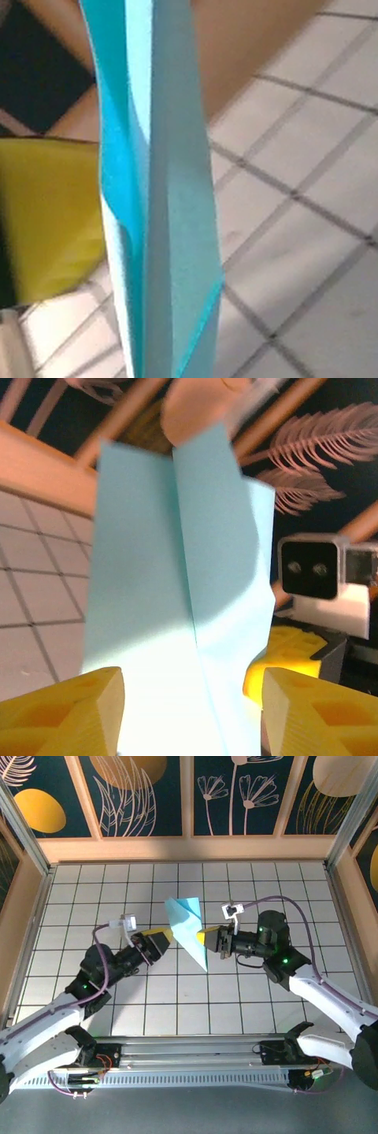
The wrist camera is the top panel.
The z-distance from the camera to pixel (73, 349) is 59.9 centimetres.
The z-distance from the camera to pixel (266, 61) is 73.3 centimetres.
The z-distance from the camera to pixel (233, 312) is 49.3 centimetres.
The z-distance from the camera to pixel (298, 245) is 49.7 centimetres.
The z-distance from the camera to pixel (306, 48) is 69.2 centimetres.
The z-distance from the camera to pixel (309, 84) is 64.0 centimetres.
